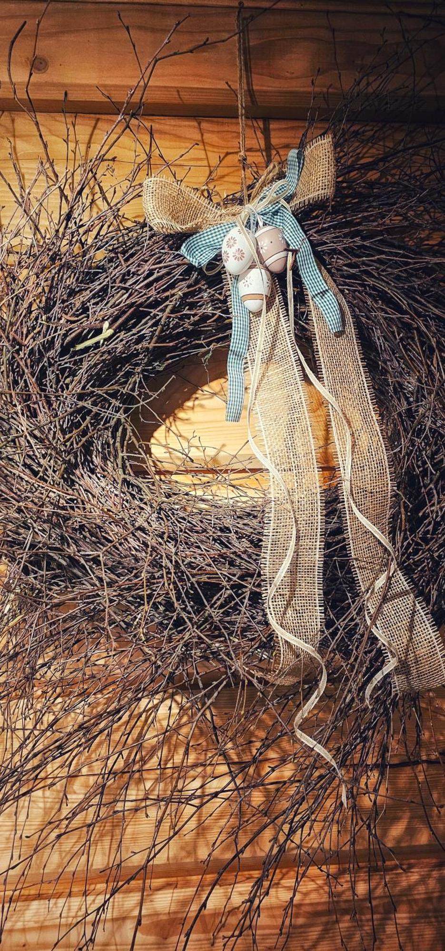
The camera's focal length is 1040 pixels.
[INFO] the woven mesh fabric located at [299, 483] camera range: 743 millimeters
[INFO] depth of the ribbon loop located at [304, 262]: 756 millimeters
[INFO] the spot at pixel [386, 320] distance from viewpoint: 782 millimeters
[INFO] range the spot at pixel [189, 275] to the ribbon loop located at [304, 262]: 90 millimeters
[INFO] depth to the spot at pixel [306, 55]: 859 millimeters
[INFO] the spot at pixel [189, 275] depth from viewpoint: 786 millimeters
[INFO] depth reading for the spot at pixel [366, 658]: 741 millimeters
